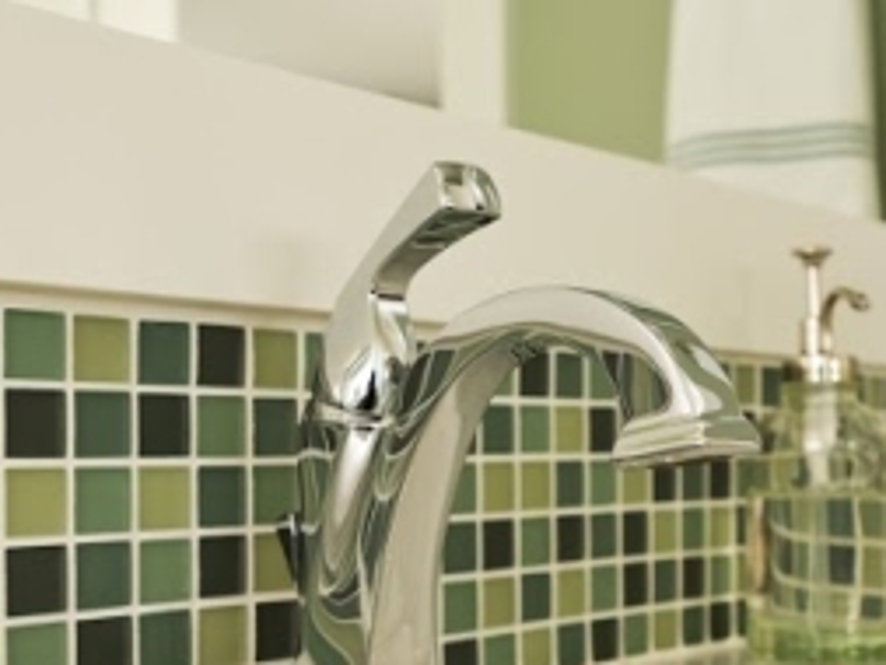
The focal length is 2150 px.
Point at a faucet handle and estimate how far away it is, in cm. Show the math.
Pixel: (386, 281)
Opposite edges: (334, 404), (464, 162)
Apparent size = √((464 - 334)² + (404 - 162)²) = 275 px
Real size ≈ 8.6 cm
Depth = focal length × real size / apparent size = 2150 × 8.6 / 275 = 67.2 cm
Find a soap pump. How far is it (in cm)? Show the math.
Pixel: (824, 505)
Opposite edges: (824, 246), (824, 659)
Apparent size = 659 - 246 = 413 px
Real size ≈ 17.3 cm
Depth = focal length × real size / apparent size = 2150 × 17.3 / 413 = 90.1 cm
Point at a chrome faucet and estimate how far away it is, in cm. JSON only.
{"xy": [421, 456], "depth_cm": 68.0}
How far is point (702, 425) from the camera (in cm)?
59.9
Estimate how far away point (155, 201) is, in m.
0.689
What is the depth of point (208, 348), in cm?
72.1
